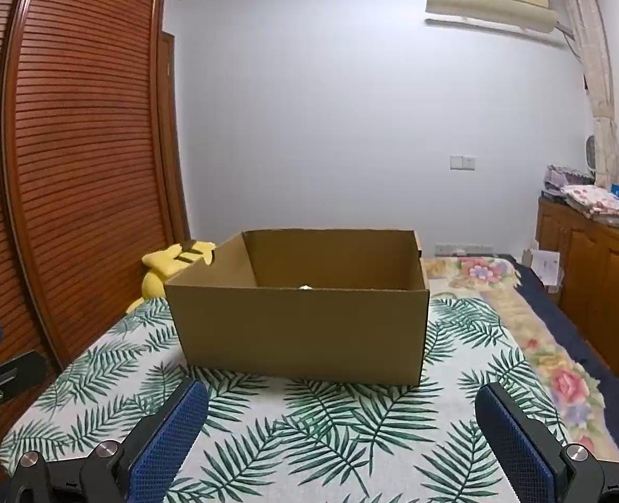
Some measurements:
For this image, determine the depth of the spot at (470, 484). Around 195 mm.
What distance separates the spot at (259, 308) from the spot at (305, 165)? roughly 1857 mm
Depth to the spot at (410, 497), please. The spot at (410, 497) sits about 197 mm away.
